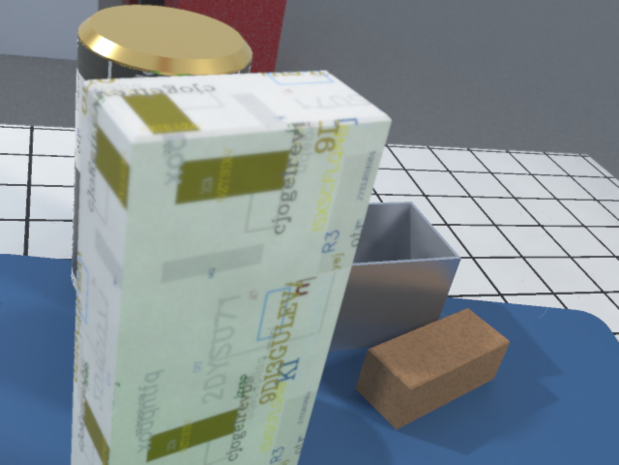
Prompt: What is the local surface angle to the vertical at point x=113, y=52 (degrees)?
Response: 45°

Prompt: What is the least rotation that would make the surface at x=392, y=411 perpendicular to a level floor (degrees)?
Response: 0°

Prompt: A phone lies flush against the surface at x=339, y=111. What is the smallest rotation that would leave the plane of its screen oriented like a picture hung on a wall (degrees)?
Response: 90°

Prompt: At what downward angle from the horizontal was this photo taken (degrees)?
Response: 32°

